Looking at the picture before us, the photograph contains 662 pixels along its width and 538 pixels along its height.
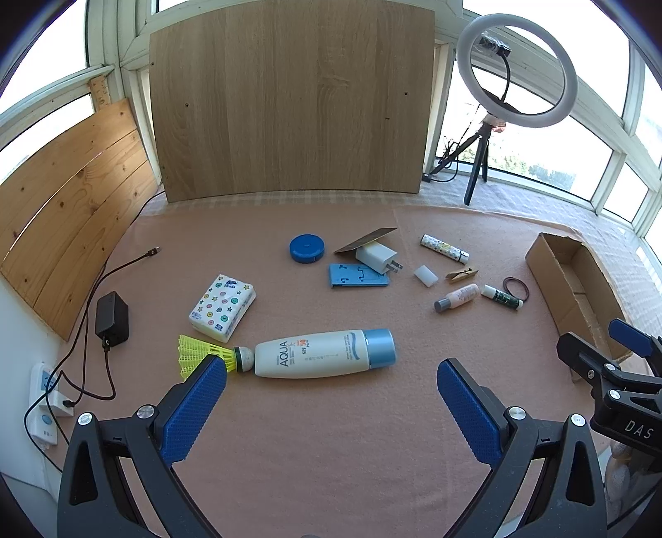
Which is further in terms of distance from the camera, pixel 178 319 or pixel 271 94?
pixel 271 94

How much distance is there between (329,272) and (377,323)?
93mm

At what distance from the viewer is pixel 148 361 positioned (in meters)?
0.243

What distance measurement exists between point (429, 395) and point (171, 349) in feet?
0.987

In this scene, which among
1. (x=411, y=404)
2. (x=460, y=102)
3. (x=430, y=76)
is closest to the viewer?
(x=411, y=404)

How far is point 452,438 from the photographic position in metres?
0.203

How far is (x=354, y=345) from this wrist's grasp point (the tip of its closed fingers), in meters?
0.117

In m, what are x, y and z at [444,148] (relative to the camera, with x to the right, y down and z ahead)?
(0.261, -0.313, 0.495)

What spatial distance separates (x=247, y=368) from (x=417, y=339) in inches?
7.51

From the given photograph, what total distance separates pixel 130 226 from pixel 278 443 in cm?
51.6

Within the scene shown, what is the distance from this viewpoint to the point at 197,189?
0.453 meters

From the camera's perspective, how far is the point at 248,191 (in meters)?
0.470

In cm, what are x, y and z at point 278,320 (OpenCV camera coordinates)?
(-6.4, 4.5, 29.1)

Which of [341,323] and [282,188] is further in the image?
[282,188]

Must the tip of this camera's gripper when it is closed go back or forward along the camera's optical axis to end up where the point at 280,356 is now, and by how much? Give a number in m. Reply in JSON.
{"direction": "forward", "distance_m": 0.108}

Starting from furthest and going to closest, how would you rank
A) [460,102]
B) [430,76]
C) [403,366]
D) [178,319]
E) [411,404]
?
[460,102] > [430,76] > [178,319] > [403,366] > [411,404]

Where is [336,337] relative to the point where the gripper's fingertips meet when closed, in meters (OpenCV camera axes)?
(0.004, 0.020, 0.120)

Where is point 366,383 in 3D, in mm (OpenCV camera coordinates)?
(35, 104, 246)

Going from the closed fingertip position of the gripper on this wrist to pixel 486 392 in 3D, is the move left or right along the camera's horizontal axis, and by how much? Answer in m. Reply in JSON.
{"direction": "right", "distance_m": 0.057}

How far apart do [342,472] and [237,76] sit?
58.2 cm

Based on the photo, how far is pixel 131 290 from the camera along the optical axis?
308 mm

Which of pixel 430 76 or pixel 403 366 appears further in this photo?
pixel 430 76

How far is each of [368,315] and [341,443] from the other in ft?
0.493

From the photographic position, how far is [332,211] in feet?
1.413

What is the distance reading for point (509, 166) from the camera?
1.893 ft

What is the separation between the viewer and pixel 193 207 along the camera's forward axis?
1.460 ft

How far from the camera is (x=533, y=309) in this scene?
0.995 ft
